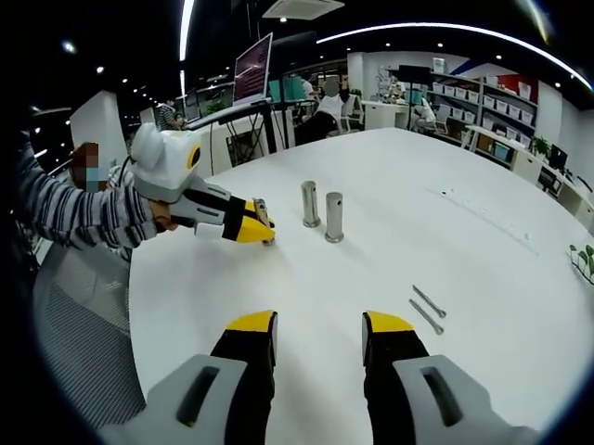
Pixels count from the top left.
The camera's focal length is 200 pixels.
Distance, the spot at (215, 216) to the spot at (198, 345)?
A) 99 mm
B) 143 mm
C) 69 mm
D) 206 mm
B
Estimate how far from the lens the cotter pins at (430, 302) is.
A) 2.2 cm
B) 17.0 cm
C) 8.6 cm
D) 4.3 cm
B
